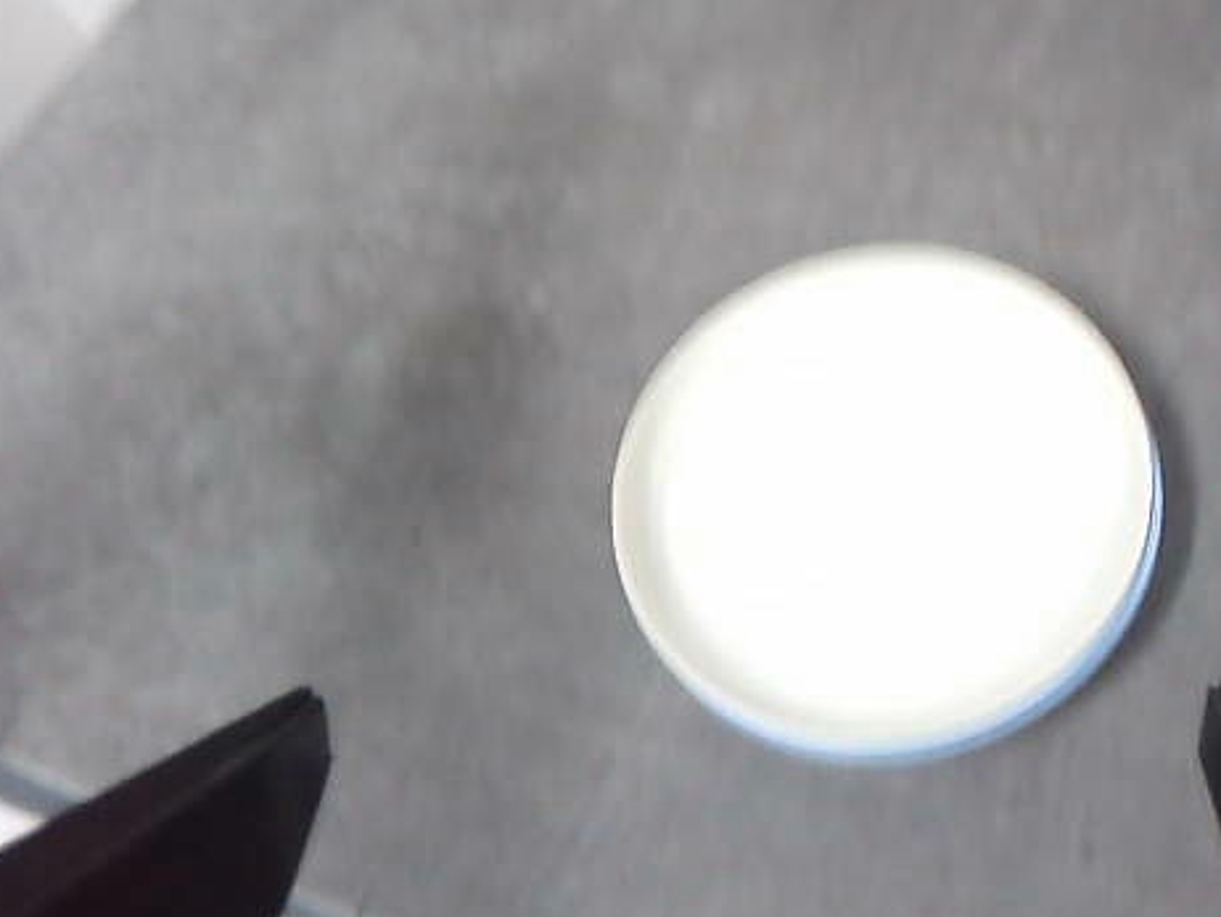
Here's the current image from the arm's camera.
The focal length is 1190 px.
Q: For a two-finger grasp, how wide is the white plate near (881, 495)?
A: about 8.3 inches
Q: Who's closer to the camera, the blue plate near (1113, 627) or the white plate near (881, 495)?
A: the blue plate
